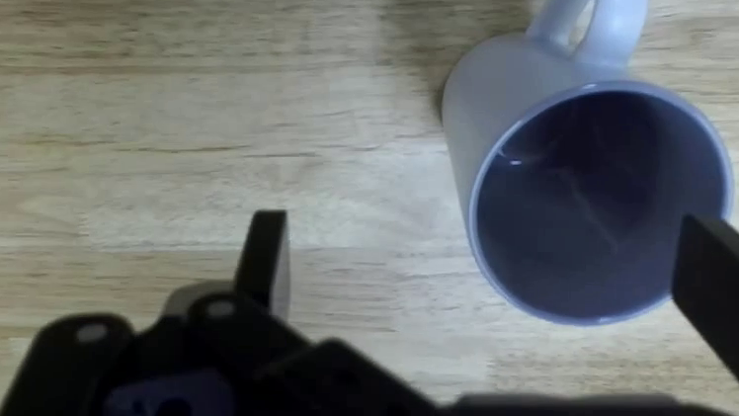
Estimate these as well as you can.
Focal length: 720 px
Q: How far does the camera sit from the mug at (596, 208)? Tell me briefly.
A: It's 304 mm away.
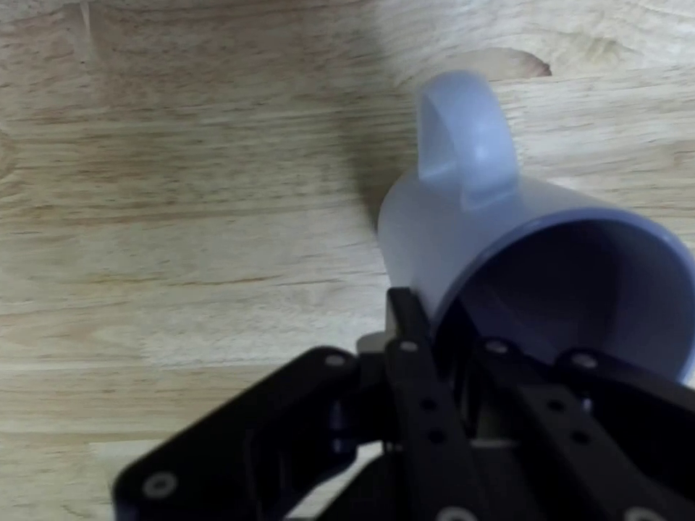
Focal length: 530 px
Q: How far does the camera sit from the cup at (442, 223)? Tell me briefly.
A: It's 169 mm away.
